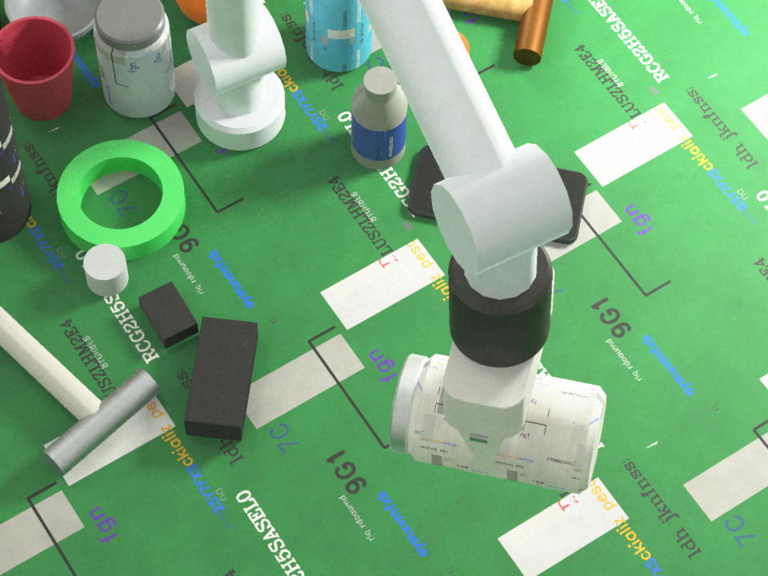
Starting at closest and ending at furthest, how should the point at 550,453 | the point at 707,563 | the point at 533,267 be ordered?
the point at 533,267 → the point at 550,453 → the point at 707,563

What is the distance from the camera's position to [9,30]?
1.884 metres

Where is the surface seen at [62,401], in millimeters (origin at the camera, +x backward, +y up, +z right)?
(-1767, -96, -274)

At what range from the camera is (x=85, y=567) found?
5.618 feet

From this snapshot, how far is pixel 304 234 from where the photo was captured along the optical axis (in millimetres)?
1872

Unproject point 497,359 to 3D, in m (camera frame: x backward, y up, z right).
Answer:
(-1.414, -0.049, 0.077)

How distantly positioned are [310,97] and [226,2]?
225 millimetres

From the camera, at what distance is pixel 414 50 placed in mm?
1318

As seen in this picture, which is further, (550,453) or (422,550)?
(422,550)

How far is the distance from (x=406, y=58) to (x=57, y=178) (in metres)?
0.655

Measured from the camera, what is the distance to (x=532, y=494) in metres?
1.753

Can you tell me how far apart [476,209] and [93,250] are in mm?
622

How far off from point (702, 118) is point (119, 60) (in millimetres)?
544

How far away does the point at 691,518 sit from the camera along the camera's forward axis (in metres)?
1.746

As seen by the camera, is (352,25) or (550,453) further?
(352,25)

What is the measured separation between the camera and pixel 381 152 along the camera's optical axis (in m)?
1.882

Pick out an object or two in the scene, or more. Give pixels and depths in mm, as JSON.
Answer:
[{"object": "hammer", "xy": [75, 397], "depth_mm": 1760}, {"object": "jar", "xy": [524, 456], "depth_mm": 1520}]

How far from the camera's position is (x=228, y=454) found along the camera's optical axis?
176.5 centimetres
